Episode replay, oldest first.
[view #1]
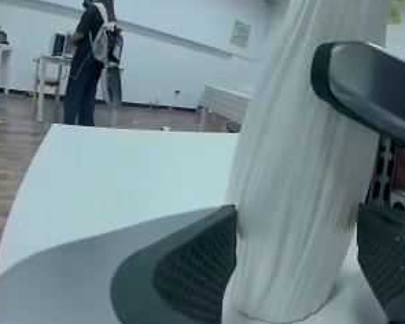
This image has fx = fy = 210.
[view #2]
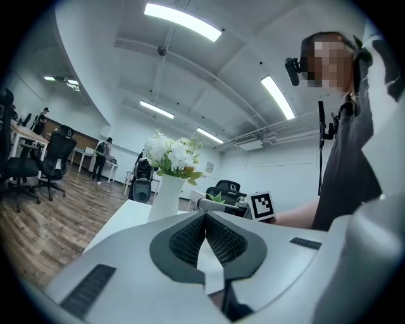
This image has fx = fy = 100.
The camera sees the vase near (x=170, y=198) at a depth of 275 millimeters.
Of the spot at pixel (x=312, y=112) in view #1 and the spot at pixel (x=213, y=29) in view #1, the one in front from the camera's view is the spot at pixel (x=312, y=112) in view #1.
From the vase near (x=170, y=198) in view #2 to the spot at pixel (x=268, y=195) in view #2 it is 274 millimeters.
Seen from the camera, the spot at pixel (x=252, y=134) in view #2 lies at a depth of 3393 millimeters.
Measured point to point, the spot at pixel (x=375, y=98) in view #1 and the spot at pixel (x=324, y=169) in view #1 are 36 millimeters apart.
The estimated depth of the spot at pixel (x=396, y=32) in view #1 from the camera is 1872 millimeters.
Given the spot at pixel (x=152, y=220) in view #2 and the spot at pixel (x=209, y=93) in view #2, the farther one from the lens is the spot at pixel (x=209, y=93) in view #2.
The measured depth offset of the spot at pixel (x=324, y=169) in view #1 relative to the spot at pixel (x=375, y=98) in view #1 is 24 millimeters.
